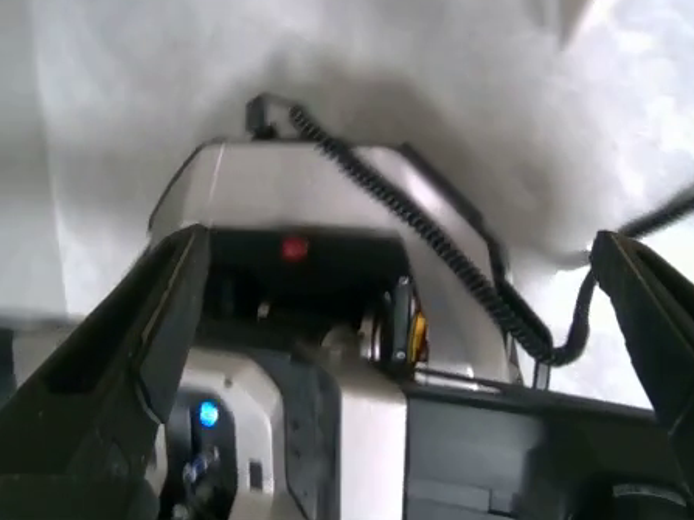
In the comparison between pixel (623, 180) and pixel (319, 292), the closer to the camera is pixel (319, 292).
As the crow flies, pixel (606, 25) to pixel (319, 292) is 481mm.
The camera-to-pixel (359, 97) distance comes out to 740mm.
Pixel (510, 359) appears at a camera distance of 561mm.
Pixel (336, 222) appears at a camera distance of 545mm.
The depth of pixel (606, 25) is 608mm.
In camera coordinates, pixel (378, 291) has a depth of 535mm.
